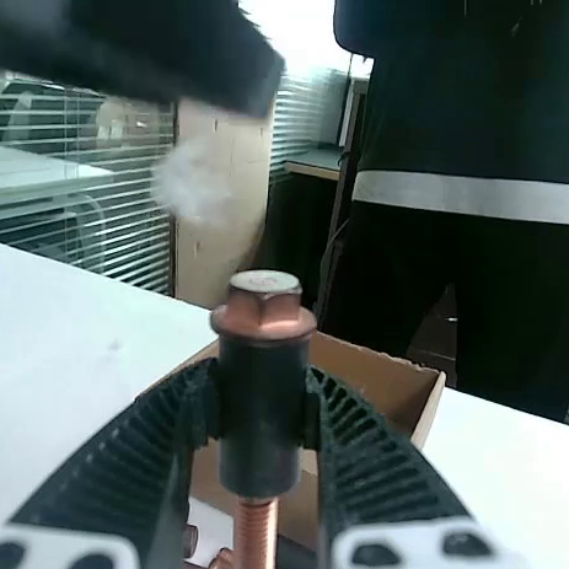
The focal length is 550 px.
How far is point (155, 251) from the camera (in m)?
1.112
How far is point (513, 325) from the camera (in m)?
0.789
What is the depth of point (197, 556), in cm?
28.5
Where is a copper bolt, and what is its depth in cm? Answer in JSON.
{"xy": [256, 516], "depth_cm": 14.1}
